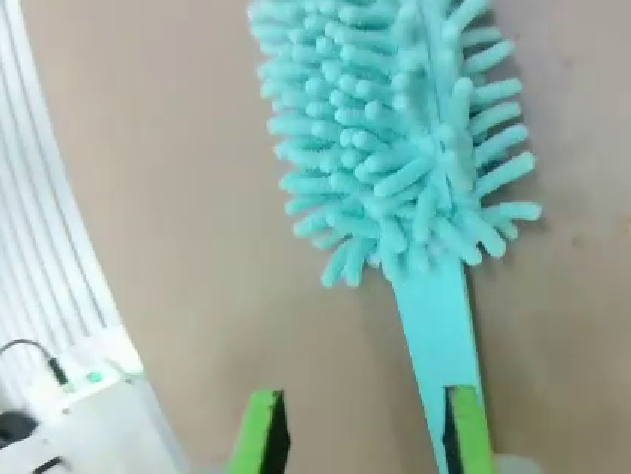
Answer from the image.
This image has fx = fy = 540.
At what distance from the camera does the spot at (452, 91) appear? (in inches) 8.9 in or so.
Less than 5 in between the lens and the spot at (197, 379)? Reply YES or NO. NO
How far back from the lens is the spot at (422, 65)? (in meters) It's about 0.229 m away.
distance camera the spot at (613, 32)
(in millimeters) Its depth is about 213 mm.
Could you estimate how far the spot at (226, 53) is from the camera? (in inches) The camera is 11.3 in from the spot at (226, 53).
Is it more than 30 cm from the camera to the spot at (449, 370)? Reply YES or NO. NO
